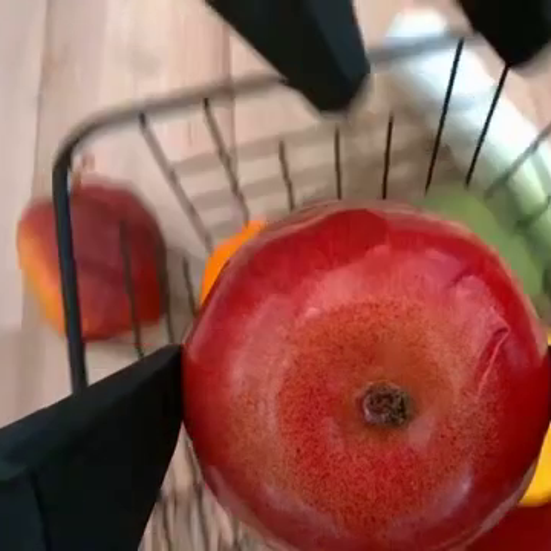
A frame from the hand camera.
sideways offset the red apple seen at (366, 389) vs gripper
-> 4 mm left
